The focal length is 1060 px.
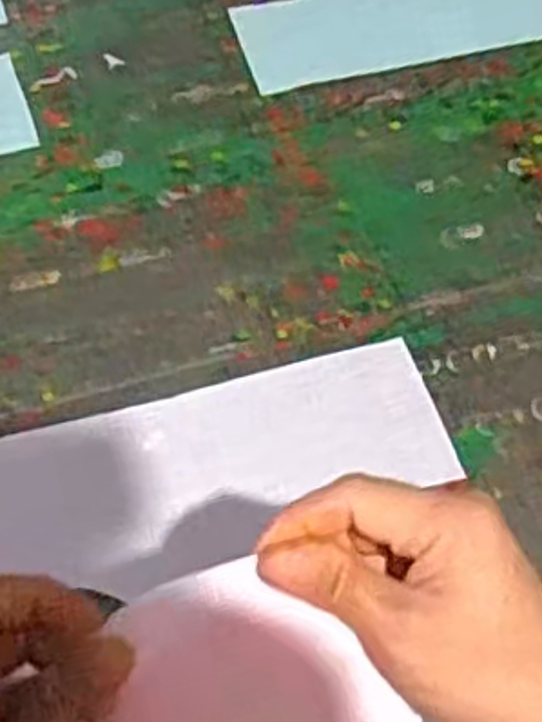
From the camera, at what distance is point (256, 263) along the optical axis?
0.754 m

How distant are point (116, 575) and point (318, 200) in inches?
12.67

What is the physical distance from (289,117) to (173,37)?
0.464 feet

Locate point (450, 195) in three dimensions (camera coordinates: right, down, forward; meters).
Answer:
(0.134, -0.124, 0.791)

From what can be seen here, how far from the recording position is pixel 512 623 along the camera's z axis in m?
0.355

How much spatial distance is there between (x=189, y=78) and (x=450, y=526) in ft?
1.965

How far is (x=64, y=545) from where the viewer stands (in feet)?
2.034

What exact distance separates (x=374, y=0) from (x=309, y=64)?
10.5cm

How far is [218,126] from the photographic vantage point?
83.4 centimetres

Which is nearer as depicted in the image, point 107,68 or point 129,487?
point 129,487

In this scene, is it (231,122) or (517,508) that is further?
(231,122)

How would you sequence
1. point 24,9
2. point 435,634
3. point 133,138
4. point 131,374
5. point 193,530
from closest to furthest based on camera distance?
point 435,634
point 193,530
point 131,374
point 133,138
point 24,9

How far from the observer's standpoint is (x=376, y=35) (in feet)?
2.993

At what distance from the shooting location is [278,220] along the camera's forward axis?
77.5cm

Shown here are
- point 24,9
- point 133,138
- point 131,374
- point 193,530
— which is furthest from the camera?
point 24,9

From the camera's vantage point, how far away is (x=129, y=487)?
2.119 feet

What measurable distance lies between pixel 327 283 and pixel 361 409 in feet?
0.342

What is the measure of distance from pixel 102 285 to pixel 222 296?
8.5 cm

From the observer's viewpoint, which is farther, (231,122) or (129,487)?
(231,122)

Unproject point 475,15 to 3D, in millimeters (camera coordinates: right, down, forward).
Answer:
(179, -301, 926)

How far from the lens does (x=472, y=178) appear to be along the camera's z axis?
31.49 inches

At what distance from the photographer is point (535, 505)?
64.6cm

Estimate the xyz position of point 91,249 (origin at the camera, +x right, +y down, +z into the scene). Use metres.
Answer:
(-0.129, -0.080, 0.765)
